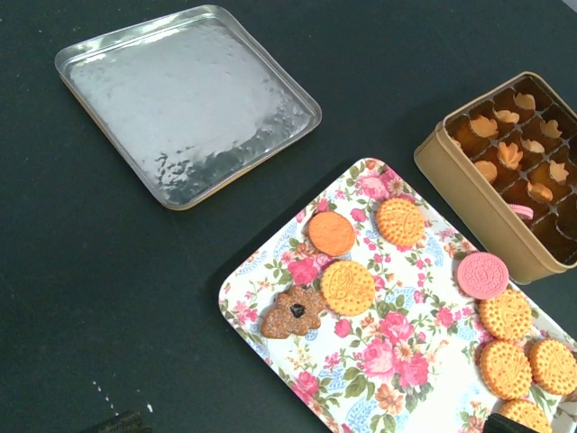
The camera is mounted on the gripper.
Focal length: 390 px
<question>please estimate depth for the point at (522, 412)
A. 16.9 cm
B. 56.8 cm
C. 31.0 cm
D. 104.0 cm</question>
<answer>C</answer>
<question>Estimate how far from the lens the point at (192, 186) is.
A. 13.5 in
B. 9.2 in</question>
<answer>A</answer>
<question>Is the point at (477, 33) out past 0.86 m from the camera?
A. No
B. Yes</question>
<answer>A</answer>
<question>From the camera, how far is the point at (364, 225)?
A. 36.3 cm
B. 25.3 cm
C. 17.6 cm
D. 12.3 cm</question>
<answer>A</answer>
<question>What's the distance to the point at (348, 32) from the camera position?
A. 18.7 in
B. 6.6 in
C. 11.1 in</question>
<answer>A</answer>
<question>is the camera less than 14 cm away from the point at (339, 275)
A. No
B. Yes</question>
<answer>A</answer>
